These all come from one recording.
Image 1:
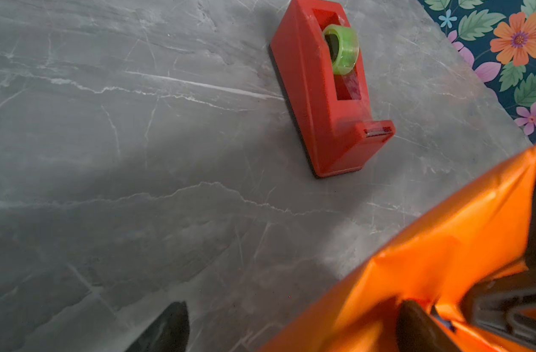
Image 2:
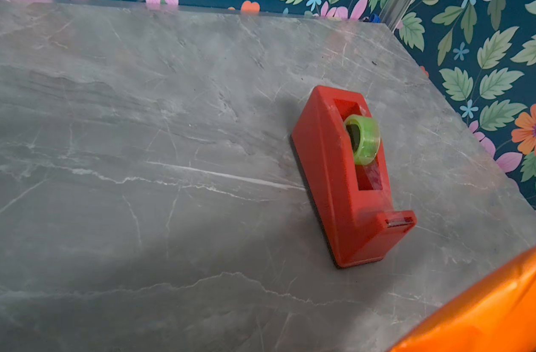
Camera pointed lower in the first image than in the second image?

Yes

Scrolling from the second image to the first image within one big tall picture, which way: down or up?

Down

